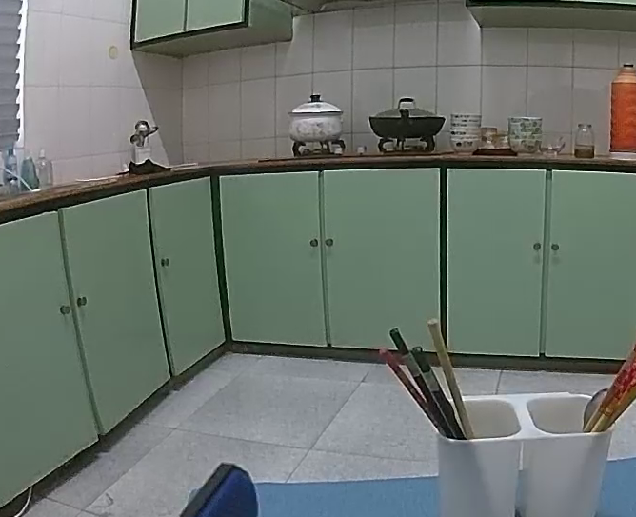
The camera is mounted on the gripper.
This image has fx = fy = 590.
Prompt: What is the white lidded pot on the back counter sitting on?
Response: The white pot is sitting on a stove burner.

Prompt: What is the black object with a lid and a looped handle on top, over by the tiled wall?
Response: It is a covered cooking pan.

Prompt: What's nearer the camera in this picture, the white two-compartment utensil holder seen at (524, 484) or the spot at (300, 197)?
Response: The white two-compartment utensil holder seen at (524, 484).

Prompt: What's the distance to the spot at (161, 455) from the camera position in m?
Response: 1.64 meters.

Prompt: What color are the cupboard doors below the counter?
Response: The cupboard doors are light green.

